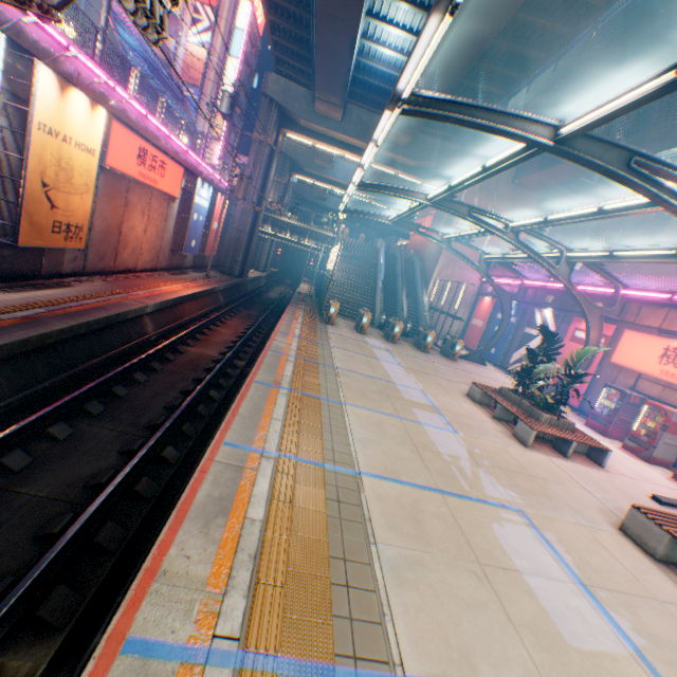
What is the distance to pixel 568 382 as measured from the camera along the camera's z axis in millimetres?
10742

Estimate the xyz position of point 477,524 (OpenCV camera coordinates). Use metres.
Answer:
(2.26, 3.02, 5.50)

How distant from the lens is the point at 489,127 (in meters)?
6.41

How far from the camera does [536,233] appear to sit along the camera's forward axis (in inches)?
551

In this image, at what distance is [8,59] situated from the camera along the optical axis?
782 centimetres

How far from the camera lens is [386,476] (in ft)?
19.8

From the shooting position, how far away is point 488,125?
21.0 ft

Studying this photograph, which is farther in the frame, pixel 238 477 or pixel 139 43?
pixel 139 43

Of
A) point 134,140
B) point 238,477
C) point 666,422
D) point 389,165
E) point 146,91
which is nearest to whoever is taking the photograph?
point 238,477

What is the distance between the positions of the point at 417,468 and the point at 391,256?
93.6ft

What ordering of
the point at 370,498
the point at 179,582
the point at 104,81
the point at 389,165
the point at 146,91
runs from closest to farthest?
1. the point at 179,582
2. the point at 370,498
3. the point at 104,81
4. the point at 389,165
5. the point at 146,91

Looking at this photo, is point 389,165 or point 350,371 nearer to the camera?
point 350,371

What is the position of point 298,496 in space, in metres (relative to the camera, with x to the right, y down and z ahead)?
(-0.57, 2.27, 4.87)

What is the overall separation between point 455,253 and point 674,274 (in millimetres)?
10064

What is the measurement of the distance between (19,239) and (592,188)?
34.1 m

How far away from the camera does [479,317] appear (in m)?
27.6

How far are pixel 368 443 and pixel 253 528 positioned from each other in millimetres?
3377

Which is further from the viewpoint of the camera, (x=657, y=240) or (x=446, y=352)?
(x=657, y=240)

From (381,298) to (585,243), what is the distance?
20759mm

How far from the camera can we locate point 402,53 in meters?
18.6

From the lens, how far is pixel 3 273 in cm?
930

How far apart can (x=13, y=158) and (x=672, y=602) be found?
16246 mm

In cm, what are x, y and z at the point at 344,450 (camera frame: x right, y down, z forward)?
(11, 215, 654)
